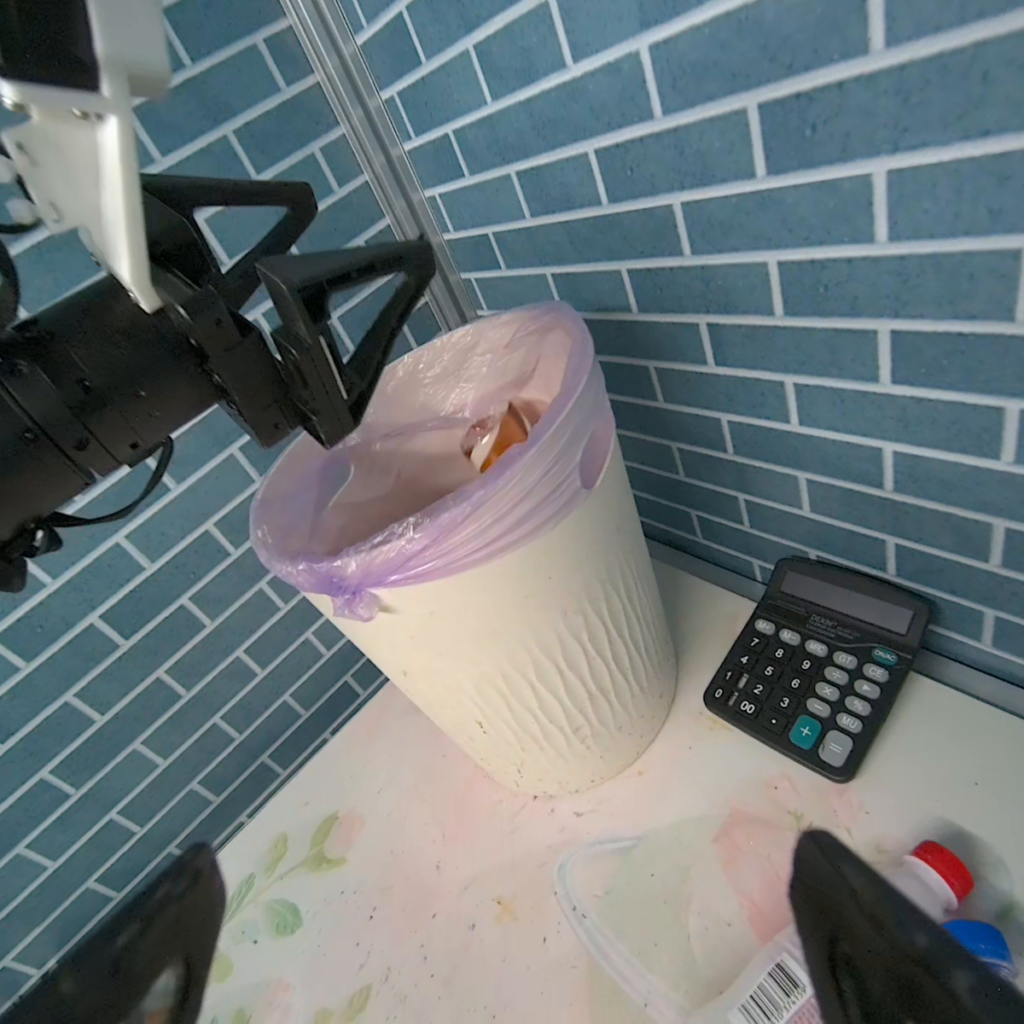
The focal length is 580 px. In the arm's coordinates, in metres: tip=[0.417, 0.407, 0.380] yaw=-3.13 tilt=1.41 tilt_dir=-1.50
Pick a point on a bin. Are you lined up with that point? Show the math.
Bin: pixel (553, 664)
Going straight down, the gripper lands: below the image
Gap right in the image ≈ -0.040 m
Gap up in the image ≈ 0.217 m
Image right, in the arm's axes = (cos(yaw), sin(yaw)) = (cos(-3.13), sin(-3.13)) = (-1.000, -0.012)
Image up, in the arm's axes = (-sin(yaw), cos(yaw)) = (0.012, -1.000)
Move = gap right × image right + gap up × image up = -0.040 × (-1.000, -0.012) + 0.217 × (0.012, -1.000) = (0.043, -0.217) m
Target = tip + move = (0.417, 0.407) + (0.043, -0.217) = (0.460, 0.190) m
Length of the move = √(0.043² + (-0.217)²) = 0.221 m
Lined up (within 0.02 m)? 0.221 ≥ 0.02, so no
